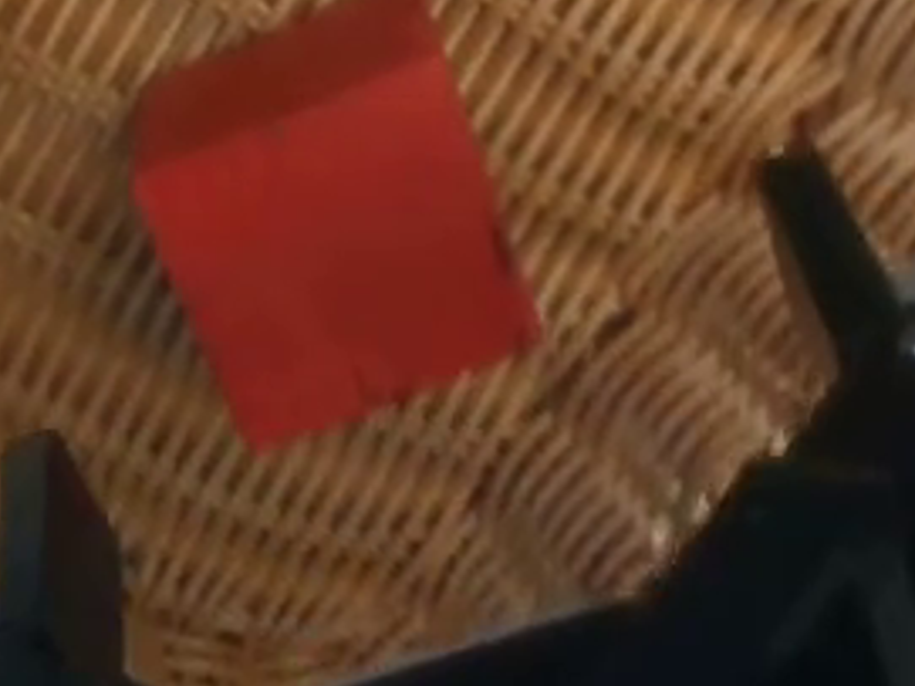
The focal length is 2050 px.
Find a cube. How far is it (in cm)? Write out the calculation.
Position in the image: (329, 207)
Edges: (170, 279), (484, 154)
Size in pixels = sqrt((484 - 170)^2 + (279 - 154)^2) = 338 px
Real size ≈ 4.9 cm
Depth = focal length * real size / size in pixels = 2050 * 4.9 / 338 = 29.7 cm
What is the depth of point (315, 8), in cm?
34.0
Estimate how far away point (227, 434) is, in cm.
38.3
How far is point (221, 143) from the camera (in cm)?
30.0
